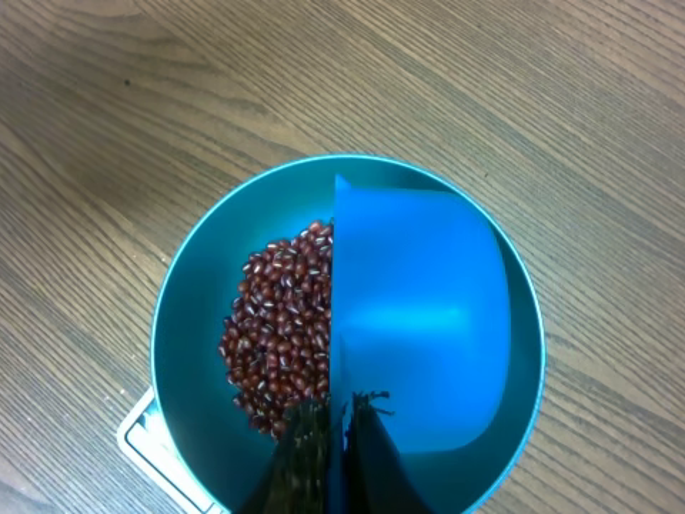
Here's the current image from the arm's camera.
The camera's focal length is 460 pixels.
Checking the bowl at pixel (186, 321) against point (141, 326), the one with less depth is the bowl at pixel (186, 321).
